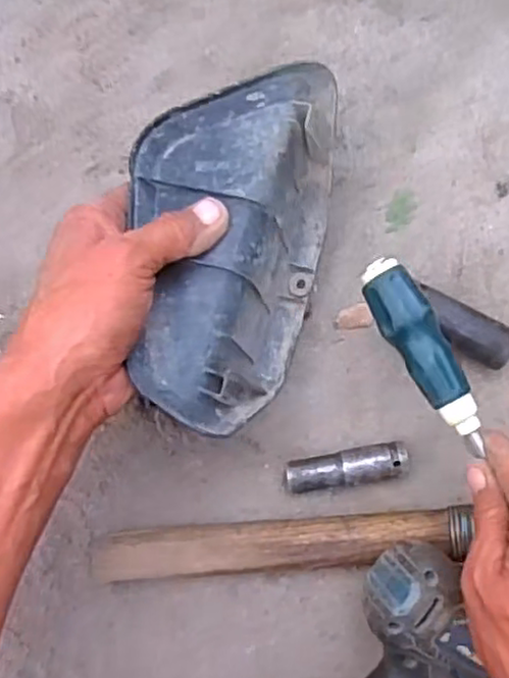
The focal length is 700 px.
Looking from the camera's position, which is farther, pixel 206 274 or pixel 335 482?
pixel 335 482

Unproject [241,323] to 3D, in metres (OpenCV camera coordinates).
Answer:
(-0.007, -0.008, 0.380)

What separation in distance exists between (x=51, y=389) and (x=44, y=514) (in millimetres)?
64

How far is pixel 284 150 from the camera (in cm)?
38.4

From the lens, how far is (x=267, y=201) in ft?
1.25

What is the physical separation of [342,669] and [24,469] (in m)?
0.25

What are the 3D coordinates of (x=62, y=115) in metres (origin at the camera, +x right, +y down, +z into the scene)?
(-0.116, -0.136, 0.447)

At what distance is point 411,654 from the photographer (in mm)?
381

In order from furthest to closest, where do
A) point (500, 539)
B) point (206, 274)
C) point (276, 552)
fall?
point (276, 552) > point (206, 274) > point (500, 539)

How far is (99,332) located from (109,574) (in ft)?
0.57

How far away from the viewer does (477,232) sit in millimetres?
456

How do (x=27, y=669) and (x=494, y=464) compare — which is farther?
(x=27, y=669)

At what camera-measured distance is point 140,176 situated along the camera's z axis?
15.37 inches

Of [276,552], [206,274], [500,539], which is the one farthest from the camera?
[276,552]

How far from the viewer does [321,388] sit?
453 mm

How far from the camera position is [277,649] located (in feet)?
1.48

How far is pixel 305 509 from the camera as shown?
45.0 centimetres

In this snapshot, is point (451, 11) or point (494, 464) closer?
point (494, 464)

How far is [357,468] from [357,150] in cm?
20.3

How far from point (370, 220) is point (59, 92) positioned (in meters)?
0.21

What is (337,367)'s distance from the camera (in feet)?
1.49

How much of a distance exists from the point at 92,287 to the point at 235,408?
0.318 ft

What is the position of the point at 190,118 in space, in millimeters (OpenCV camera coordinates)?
(-34, -119, 392)
